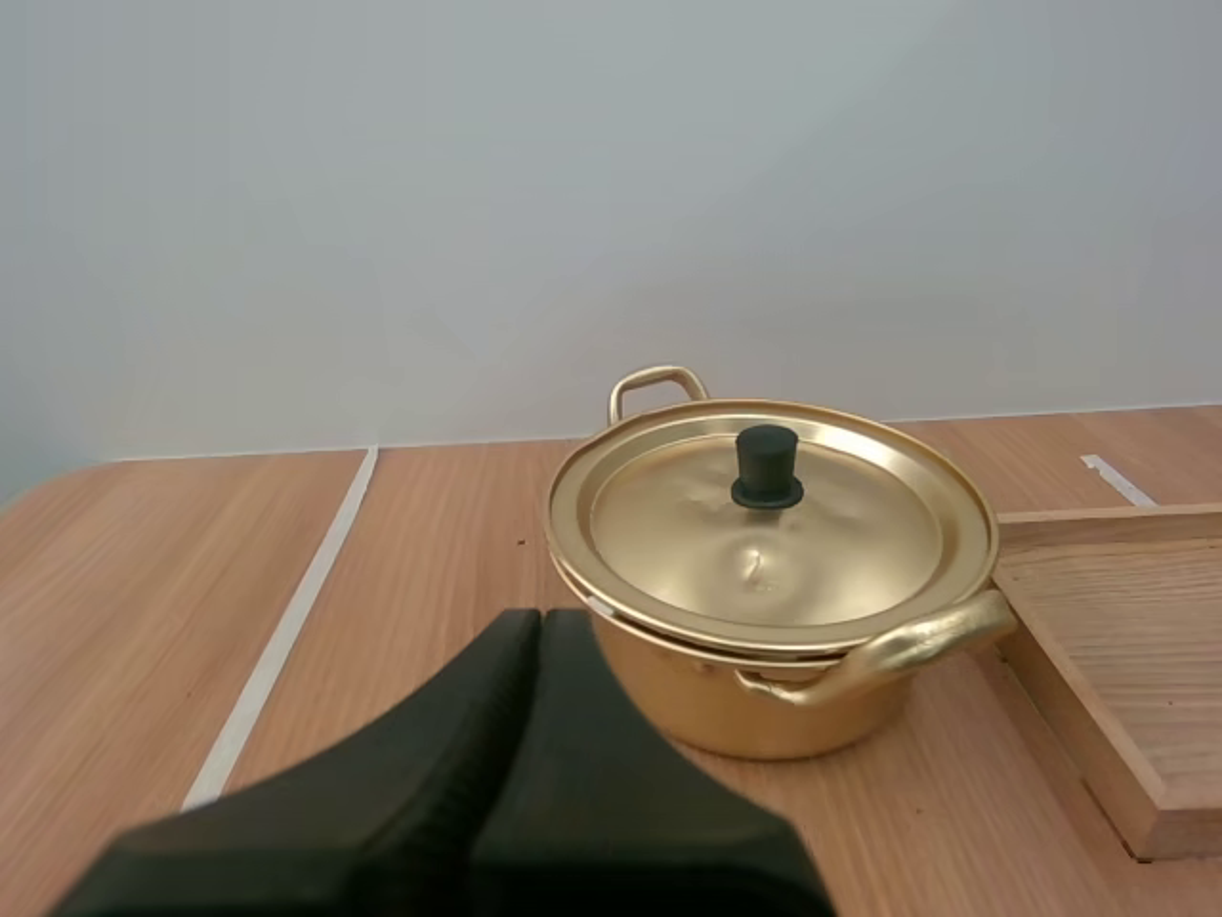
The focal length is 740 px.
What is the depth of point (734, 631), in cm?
22.7
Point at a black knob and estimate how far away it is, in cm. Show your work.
Location: (768, 463)
Endpoints: (767, 425), (767, 509)
Span in pixels = 509 − 425 = 84 px
Real span ≈ 3.2 cm
Distance = focal length × real span ÷ span in pixels = 740 × 3.2 ÷ 84 = 28.2 cm
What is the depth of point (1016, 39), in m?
0.39
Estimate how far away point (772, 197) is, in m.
0.43
